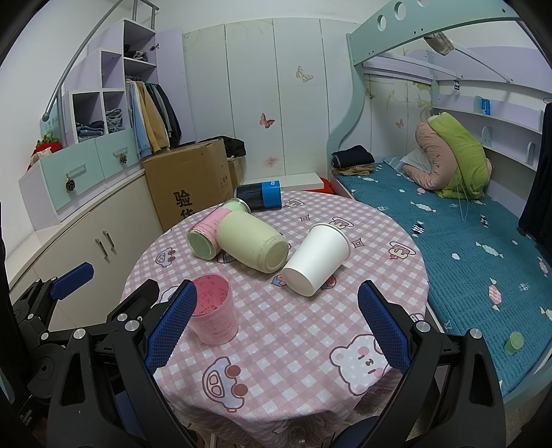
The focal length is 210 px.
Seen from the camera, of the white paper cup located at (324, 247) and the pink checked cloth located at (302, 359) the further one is the white paper cup.
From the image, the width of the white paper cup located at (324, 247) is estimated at 5.9 cm.
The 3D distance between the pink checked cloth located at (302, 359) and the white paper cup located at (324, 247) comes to 14.5 cm.
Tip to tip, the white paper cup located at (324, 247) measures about 10.4 cm.
